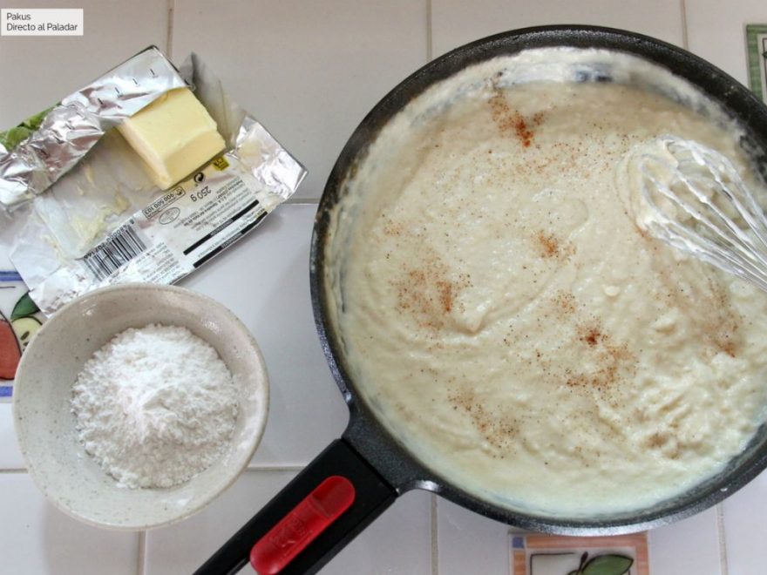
Query: Which one's further back, the pan handle seen at [309, 517] or the whisk wires seen at [724, 226]?
Result: whisk wires
Query: Which one's further back, the point at [326, 405] or the frying pan seen at [394, 468]?
Result: point at [326, 405]
Query: Checking: how far is the point at [474, 349] from my camera right now (mm)?
Result: 627
